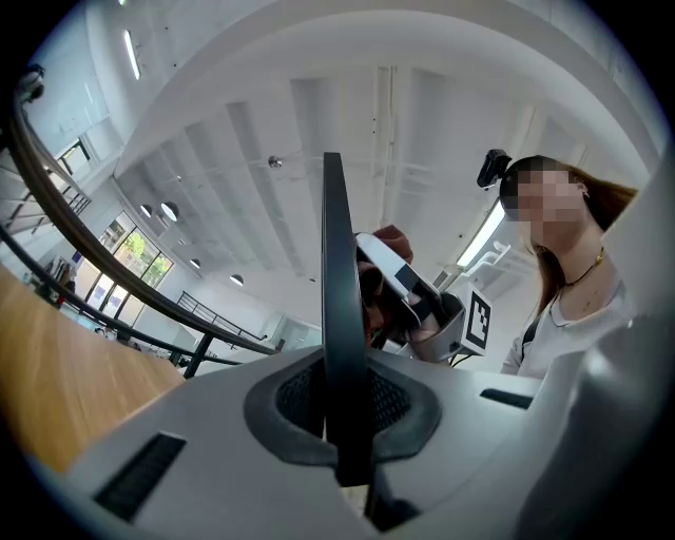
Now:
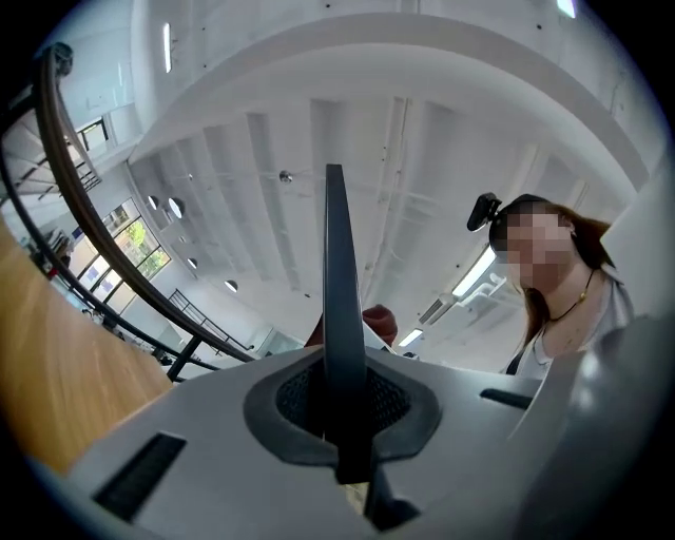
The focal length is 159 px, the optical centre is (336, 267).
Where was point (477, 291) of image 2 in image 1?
[482, 260]
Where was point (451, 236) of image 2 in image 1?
[452, 205]
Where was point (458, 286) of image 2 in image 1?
[462, 256]
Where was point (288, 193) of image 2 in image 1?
[280, 179]
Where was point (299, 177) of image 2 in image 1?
[288, 161]
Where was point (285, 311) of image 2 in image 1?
[293, 298]
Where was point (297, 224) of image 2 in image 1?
[294, 209]
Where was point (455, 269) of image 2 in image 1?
[457, 239]
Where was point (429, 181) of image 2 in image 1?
[424, 150]
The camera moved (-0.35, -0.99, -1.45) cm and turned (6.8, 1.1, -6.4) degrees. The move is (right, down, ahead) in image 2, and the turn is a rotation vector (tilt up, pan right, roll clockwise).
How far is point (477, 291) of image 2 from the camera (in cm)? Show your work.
Match in image 1: (482, 260)
Lens distortion: too large to triangulate
Depth by eye ≈ 204.5 cm
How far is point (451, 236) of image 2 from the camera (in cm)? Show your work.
Match in image 1: (452, 205)
Lens distortion: too large to triangulate
Depth by eye ≈ 231.8 cm
